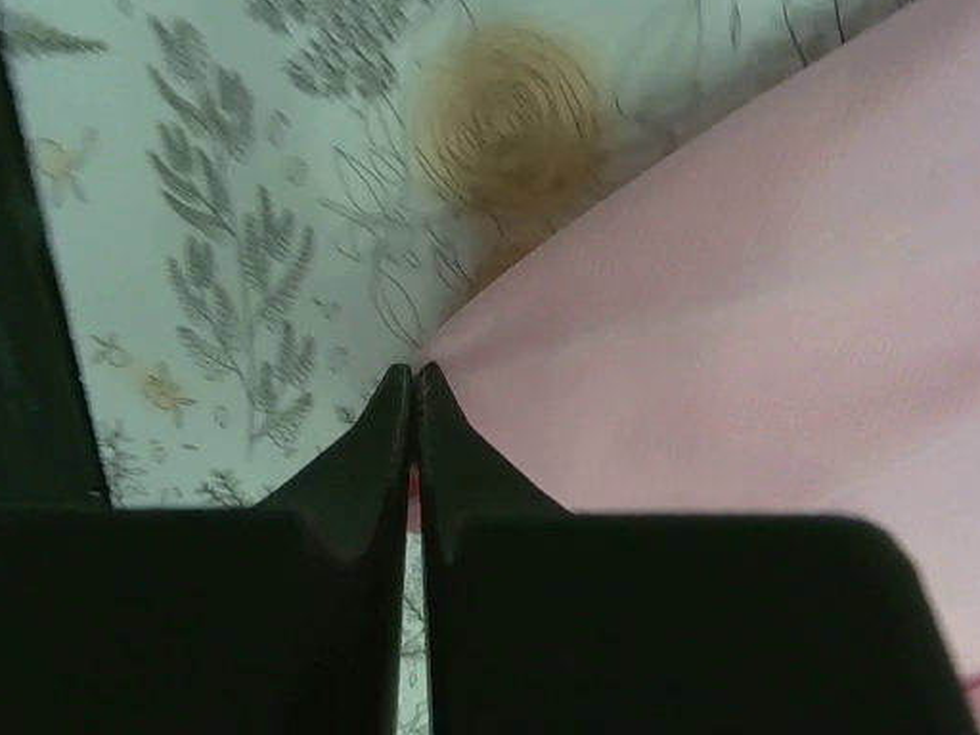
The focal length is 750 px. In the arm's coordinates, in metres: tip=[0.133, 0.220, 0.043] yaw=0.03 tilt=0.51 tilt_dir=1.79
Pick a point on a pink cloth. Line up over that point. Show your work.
Pink cloth: pixel (785, 324)
Going straight down, the gripper lands at: (429, 319)
Error right in the picture ≈ 0.077 m
Error up in the picture ≈ 0.007 m
Picture right, in the arm's axes = (cos(yaw), sin(yaw)) = (cos(0.03), sin(0.03)) = (1.000, 0.030)
Picture up, in the arm's axes = (-sin(yaw), cos(yaw)) = (-0.030, 1.000)
Move = error right · picture right + error up · picture up = 0.077 · (1.000, 0.030) + 0.007 · (-0.030, 1.000) = (0.077, 0.009) m
Goal = tip + move = (0.133, 0.220) + (0.077, 0.009) = (0.210, 0.229) m
Distance to move = √(0.077² + 0.009²) = 0.078 m
Lined up to begin with (within 0.02 m)? 0.078 ≥ 0.02, so no
